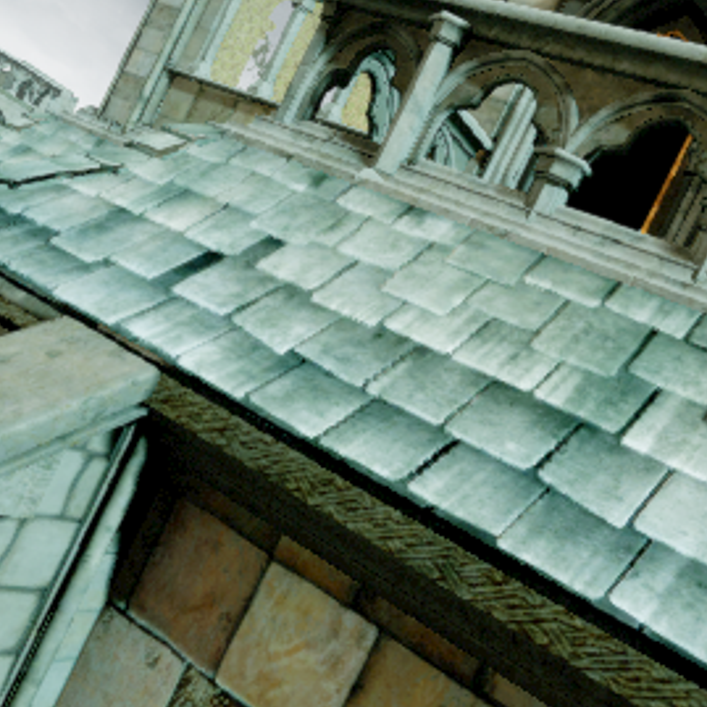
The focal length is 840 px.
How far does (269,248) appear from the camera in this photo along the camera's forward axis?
4679 mm

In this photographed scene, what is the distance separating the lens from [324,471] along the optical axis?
3404 millimetres

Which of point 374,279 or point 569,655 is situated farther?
point 374,279

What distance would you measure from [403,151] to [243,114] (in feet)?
15.1

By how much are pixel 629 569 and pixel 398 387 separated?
4.27 ft

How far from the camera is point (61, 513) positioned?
13.1ft

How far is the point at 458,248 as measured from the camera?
14.5ft

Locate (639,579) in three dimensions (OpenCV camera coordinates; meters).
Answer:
(0.99, 0.78, 2.73)

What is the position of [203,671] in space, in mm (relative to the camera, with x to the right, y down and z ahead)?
(-667, 1468, 3858)

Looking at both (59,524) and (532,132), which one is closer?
(59,524)

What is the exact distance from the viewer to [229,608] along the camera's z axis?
152 inches

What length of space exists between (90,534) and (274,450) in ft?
3.72

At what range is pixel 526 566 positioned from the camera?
281 centimetres

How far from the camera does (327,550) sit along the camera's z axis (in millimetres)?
3540

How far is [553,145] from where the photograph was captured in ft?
15.4

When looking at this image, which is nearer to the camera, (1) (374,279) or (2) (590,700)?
(2) (590,700)

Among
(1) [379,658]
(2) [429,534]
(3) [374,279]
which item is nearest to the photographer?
(2) [429,534]

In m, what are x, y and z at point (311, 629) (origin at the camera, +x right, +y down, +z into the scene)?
(-0.17, 1.21, 3.63)

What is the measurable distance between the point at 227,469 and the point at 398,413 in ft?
2.81

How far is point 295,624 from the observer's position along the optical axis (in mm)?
3671

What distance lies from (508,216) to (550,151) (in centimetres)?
41

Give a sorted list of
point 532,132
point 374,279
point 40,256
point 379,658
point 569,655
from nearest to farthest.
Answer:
point 569,655 < point 379,658 < point 374,279 < point 40,256 < point 532,132

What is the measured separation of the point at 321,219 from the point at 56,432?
1892mm
